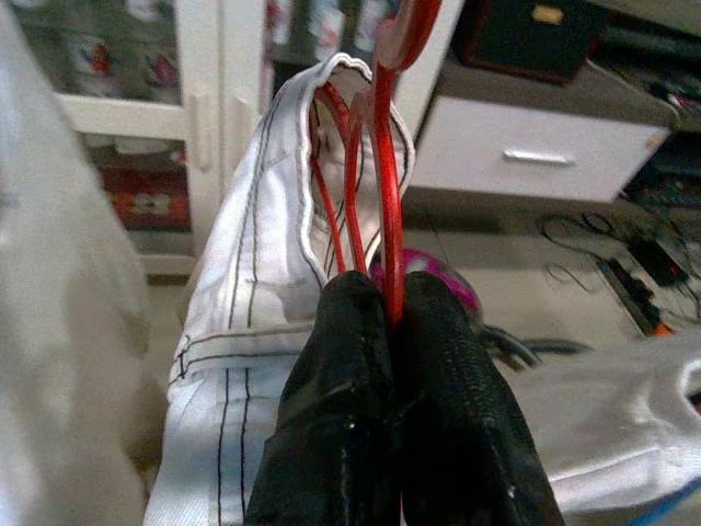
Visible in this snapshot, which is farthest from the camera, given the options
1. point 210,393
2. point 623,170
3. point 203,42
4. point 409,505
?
point 623,170

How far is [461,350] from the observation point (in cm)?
6.7

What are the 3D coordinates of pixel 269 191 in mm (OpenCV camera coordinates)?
(-26, -21, 150)

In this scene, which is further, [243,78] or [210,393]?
[243,78]

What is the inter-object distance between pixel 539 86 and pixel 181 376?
2.928 ft

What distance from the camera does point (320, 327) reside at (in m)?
0.073

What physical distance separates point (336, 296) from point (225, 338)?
66 mm

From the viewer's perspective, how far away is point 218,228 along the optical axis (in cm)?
15.8

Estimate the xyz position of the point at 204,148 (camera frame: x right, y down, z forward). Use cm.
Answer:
(-25.9, -19.1, 79.9)

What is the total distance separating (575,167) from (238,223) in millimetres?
936

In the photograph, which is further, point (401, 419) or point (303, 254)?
point (303, 254)

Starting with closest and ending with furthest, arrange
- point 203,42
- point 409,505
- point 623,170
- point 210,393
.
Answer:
point 409,505
point 210,393
point 203,42
point 623,170

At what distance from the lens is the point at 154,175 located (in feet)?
2.881

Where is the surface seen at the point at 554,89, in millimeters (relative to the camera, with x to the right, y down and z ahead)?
(394, -315, 841)

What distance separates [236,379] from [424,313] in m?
0.070

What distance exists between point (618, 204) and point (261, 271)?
3.589 feet

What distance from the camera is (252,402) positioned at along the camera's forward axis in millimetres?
117

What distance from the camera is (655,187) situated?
1.019 meters

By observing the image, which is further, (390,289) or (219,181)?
(219,181)

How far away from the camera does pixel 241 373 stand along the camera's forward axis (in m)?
0.125

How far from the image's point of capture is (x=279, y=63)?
2.442ft

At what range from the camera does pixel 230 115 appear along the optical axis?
0.762 meters
